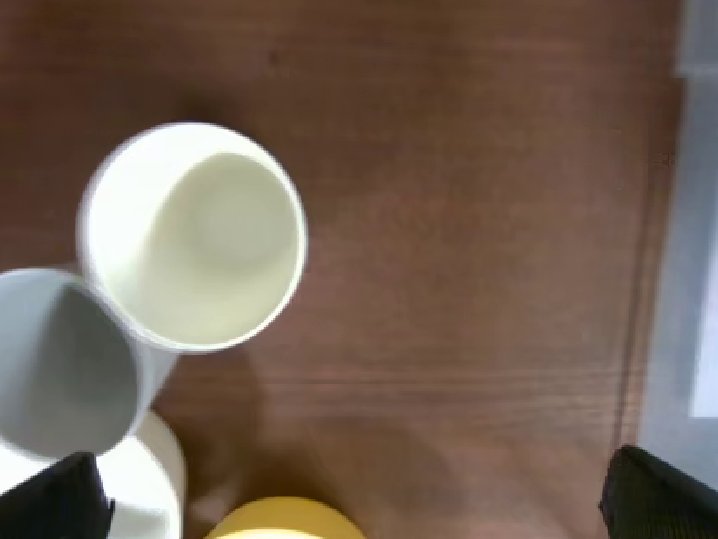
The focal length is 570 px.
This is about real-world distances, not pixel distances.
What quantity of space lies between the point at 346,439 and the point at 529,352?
10.7 cm

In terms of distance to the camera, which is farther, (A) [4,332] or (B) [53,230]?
(B) [53,230]

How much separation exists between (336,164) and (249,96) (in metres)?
0.05

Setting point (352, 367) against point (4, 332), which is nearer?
point (4, 332)

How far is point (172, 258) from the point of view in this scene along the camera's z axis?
25.3cm

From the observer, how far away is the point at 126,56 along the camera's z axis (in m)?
0.27

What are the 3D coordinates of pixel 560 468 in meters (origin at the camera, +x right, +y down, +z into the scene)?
(0.108, 0.107, 0.300)

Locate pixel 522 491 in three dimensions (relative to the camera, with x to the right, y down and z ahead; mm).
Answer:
(89, 121, 303)

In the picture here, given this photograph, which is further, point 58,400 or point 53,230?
point 53,230

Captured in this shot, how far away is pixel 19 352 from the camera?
24.1cm

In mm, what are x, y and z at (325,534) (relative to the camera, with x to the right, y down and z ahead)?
(-16, 128, 268)

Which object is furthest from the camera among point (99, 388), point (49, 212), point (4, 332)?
point (49, 212)

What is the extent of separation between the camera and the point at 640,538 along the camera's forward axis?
0.274ft

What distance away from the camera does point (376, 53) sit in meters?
0.27

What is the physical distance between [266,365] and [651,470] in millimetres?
234

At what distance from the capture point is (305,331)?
292 millimetres

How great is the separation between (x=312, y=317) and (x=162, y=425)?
100 mm

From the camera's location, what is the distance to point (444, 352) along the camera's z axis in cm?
29.1

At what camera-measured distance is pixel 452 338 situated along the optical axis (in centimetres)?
28.9

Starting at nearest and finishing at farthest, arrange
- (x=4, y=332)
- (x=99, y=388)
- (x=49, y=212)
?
(x=4, y=332), (x=99, y=388), (x=49, y=212)

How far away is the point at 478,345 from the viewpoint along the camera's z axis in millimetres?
289

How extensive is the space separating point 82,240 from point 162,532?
15.7 cm

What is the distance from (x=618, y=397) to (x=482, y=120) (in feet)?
0.52
